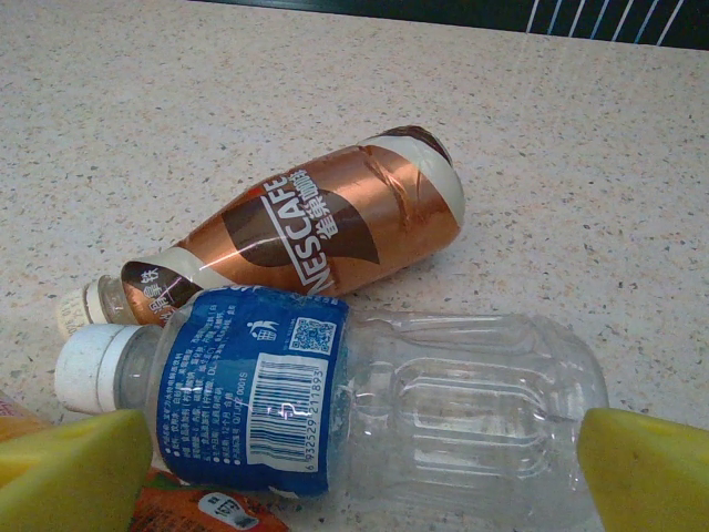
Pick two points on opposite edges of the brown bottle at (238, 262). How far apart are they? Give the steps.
Real size ≈ 15.9 cm
Endpoints: (64, 333), (455, 175)
Size in the image = √((455 − 64)² + (333 − 175)²) = 422 px
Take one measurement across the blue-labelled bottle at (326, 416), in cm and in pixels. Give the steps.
Real size ≈ 5.6 cm
Endpoints: (316, 495), (342, 302)
Size in the image = √((342 − 316)² + (495 − 302)²) = 195 px
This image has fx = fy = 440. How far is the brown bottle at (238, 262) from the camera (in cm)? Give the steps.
Depth = focal length × real size ÷ size in the image = 440 × 15.9 ÷ 422 = 16.6 cm
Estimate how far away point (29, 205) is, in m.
0.241
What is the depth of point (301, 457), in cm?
10.9
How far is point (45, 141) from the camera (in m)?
0.278
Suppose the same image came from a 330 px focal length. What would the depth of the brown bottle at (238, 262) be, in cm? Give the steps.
Depth = focal length × real size ÷ size in the image = 330 × 15.9 ÷ 422 = 12.4 cm
